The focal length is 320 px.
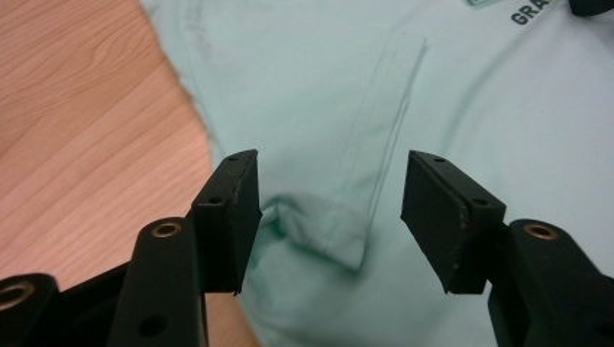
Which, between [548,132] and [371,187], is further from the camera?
[548,132]

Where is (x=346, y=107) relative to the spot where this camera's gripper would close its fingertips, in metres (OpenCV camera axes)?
(0.009, -0.038, 0.033)

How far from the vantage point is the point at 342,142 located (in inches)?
5.24

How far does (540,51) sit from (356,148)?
4.99 inches

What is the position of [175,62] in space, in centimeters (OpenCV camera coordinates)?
(-7.0, -5.9, 16.7)

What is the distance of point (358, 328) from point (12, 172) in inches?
6.43

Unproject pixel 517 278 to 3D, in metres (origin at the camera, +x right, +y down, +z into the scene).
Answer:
(0.041, 0.020, 0.061)

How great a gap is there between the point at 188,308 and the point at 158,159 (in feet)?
0.360

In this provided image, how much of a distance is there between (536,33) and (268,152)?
0.167m

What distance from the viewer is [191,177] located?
14.0 centimetres

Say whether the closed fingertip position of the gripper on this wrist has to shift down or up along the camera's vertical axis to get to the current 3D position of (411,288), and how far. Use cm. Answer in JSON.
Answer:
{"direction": "down", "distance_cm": 3.2}

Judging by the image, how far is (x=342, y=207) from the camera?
3.98 inches

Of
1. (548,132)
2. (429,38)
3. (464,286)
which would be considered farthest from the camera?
(429,38)

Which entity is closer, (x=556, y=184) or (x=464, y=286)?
(x=464, y=286)

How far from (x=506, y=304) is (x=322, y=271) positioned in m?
0.050

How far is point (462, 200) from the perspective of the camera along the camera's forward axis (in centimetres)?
7.3

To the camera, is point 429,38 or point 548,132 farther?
point 429,38

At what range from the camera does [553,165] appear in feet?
0.468

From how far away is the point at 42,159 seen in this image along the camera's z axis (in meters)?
0.144

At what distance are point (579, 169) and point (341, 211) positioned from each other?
0.121 meters

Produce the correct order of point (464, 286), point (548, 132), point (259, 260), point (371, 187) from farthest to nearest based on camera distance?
point (548, 132) > point (371, 187) > point (259, 260) > point (464, 286)

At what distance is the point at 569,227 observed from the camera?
13.1cm

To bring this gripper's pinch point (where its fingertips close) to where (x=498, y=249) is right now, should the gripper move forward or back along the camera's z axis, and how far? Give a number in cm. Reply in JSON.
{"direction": "back", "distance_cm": 4.4}

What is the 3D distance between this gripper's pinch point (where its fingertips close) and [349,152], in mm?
25

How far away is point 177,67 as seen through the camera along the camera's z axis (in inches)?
6.51

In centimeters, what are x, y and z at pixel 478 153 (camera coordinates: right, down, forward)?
(7.9, -0.9, 14.5)

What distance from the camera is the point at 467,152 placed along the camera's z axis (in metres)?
0.145
